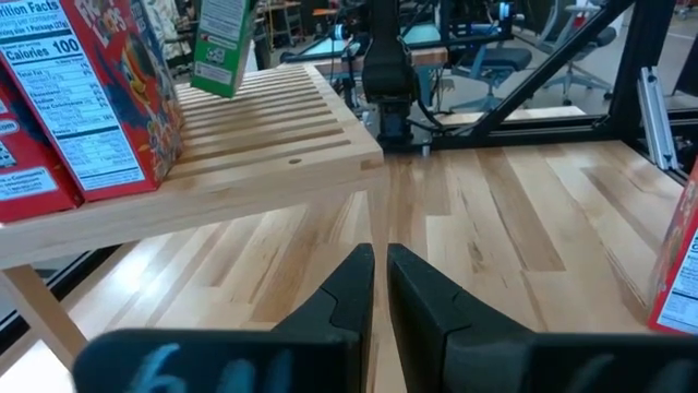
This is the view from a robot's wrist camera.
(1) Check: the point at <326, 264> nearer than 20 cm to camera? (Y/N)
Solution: N.
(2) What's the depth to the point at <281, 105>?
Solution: 34.9 cm.
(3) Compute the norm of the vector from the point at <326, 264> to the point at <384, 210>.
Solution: 16.0 cm.
